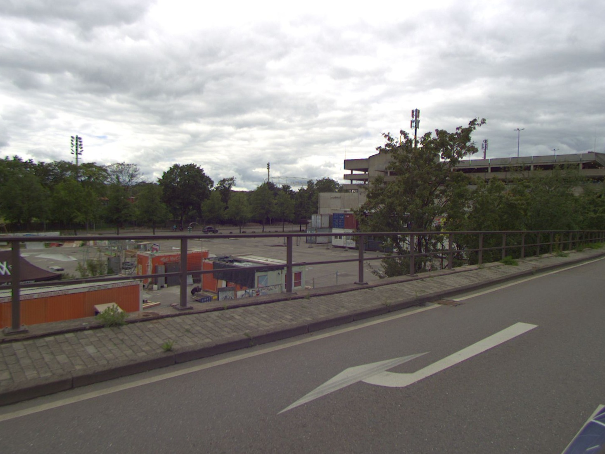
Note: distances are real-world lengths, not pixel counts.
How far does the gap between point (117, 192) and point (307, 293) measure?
5912 cm

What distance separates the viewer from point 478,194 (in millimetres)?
16786

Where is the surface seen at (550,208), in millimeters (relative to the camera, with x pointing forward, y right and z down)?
(23322, 13484, -996)

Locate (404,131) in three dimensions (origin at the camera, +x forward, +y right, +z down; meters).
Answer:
(17.01, 4.13, -3.74)

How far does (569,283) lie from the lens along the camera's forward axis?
35.3ft

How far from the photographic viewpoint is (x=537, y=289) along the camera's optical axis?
970 cm

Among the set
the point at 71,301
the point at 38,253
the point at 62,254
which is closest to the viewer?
the point at 71,301

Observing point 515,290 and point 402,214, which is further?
point 402,214

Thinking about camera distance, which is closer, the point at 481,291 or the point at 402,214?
the point at 481,291

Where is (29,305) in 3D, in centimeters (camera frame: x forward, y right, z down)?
(1551, -1074, 296)

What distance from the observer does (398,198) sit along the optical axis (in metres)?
16.5

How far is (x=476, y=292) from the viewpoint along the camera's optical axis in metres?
9.16

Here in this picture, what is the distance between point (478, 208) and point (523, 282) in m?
6.85

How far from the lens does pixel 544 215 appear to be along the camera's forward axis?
23642mm

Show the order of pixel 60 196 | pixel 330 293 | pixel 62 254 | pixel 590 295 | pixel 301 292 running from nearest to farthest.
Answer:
pixel 590 295 < pixel 301 292 < pixel 330 293 < pixel 62 254 < pixel 60 196

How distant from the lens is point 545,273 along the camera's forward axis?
12.8 m

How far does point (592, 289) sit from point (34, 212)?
74.9m

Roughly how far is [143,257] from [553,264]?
2940 centimetres

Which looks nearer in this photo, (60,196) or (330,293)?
(330,293)

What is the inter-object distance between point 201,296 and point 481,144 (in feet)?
65.7

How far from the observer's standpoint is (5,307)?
1492cm

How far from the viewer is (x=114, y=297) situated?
18098 mm

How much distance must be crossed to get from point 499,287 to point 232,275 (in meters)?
20.1
